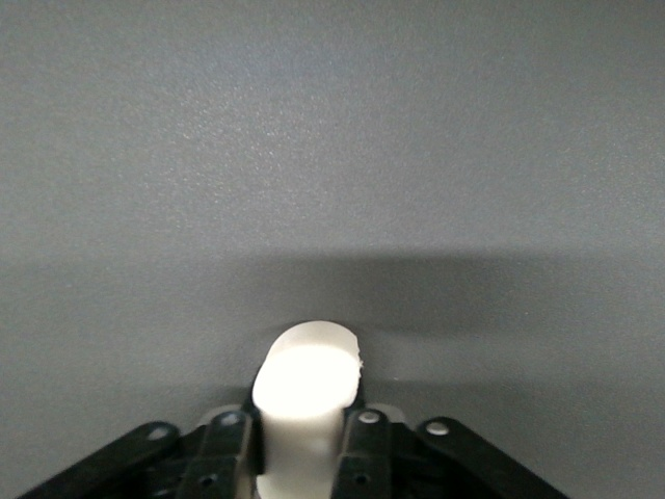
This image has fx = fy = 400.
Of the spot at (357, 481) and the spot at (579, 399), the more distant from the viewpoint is the spot at (579, 399).
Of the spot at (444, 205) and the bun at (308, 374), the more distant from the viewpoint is the spot at (444, 205).
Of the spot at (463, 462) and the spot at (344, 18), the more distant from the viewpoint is the spot at (344, 18).
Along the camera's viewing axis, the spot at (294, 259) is 6.1 in out.
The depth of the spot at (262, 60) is 5.9 in.
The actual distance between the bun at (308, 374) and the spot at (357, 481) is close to 1.8 in.
